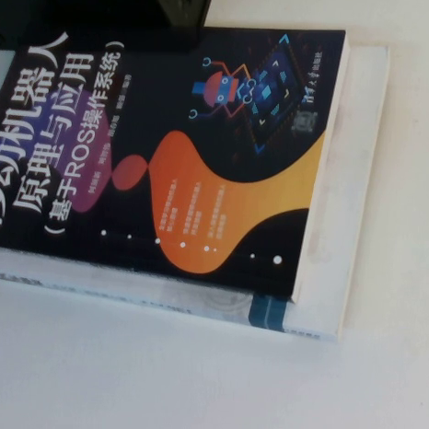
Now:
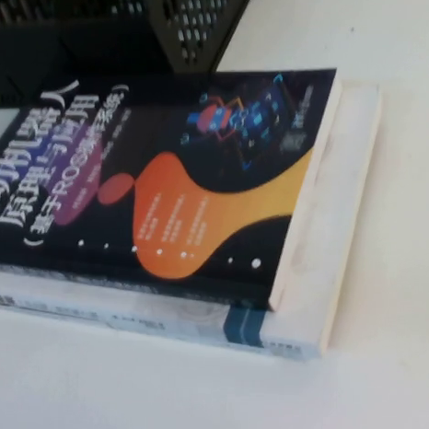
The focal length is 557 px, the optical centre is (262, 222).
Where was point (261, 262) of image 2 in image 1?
[282, 259]
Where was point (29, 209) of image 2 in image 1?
[44, 193]
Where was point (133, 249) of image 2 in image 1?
[157, 242]
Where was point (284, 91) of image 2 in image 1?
[292, 58]
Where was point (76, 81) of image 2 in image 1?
[65, 34]
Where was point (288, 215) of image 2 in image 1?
[305, 210]
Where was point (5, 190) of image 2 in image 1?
[14, 169]
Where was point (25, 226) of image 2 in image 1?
[43, 213]
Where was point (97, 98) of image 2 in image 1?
[91, 57]
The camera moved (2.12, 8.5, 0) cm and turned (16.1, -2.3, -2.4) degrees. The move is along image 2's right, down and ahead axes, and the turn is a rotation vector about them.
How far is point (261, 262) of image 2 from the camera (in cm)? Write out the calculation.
In image 1: (282, 259)
Lens distortion: small
With the camera's turn undone = (282, 259) rotated by (-16.1, 2.3, 2.4) degrees = (301, 425)
Shift in y = 425 − 262 = 163 px
Pixels from centre = 425 − 222 = 203 px
Depth = (focal length × move down − pixels from centre × move ahead) ÷ shift = (557 × 8.5 − 203 × 0) ÷ 163 = (4734.5 − 0) ÷ 163 = 4734.5 ÷ 163 = 29.0 cm
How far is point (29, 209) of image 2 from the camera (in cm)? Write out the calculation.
In image 1: (44, 193)
Lens distortion: small
With the camera's turn undone = (44, 193) rotated by (-16.1, 2.3, 2.4) degrees = (63, 342)
Shift in y = 342 − 209 = 133 px
Pixels from centre = 342 − 222 = 120 px
Depth = (focal length × move down − pixels from centre × move ahead) ÷ shift = (557 × 8.5 − 120 × 0) ÷ 133 = (4734.5 − 0) ÷ 133 = 4734.5 ÷ 133 = 35.6 cm
